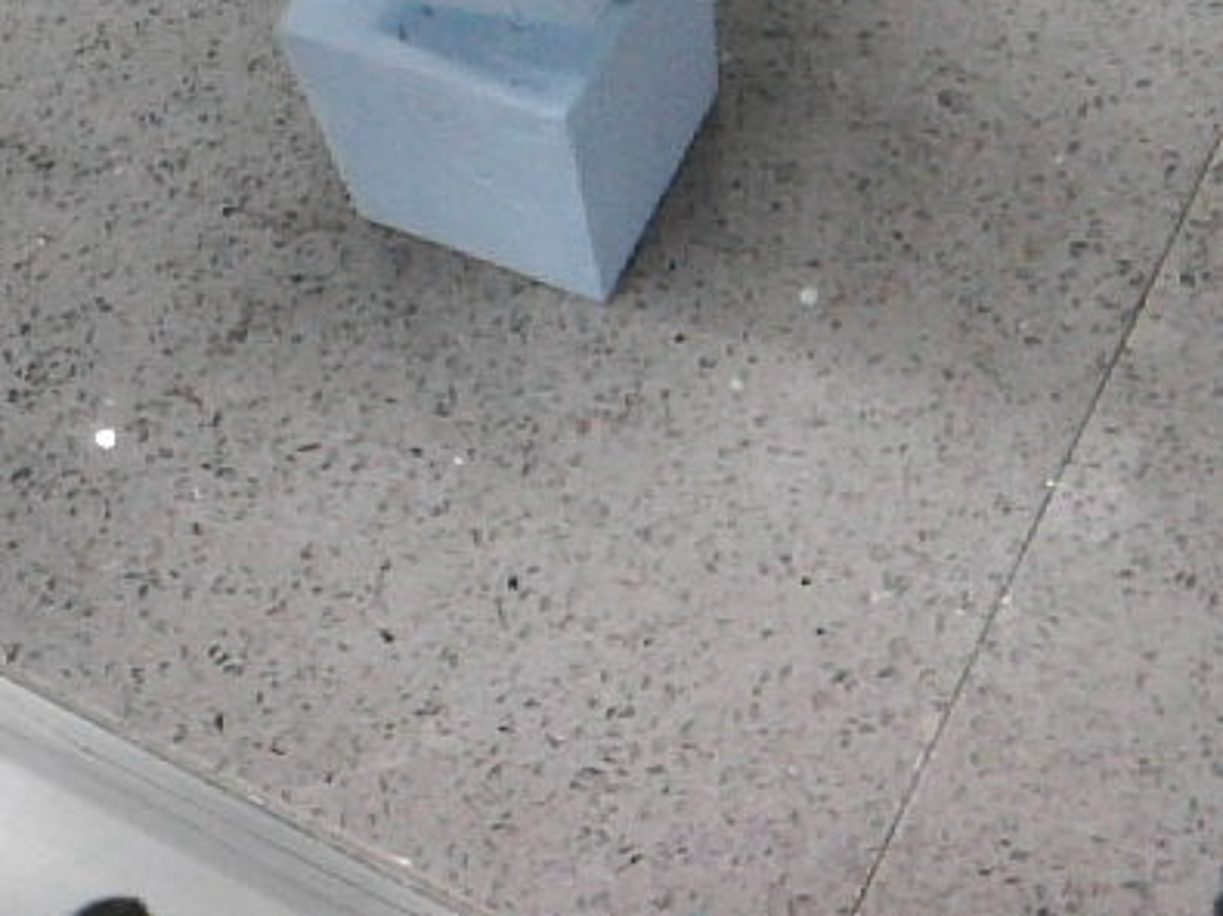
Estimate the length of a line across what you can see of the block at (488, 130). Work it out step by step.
Actual size ~ 8.0 cm
Opposite edges: (343, 175), (713, 61)
Size in the image = sqrt((713 - 343)**2 + (175 - 61)**2) = 387 px
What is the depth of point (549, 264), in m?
0.31
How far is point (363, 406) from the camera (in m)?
0.31
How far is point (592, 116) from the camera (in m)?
0.27
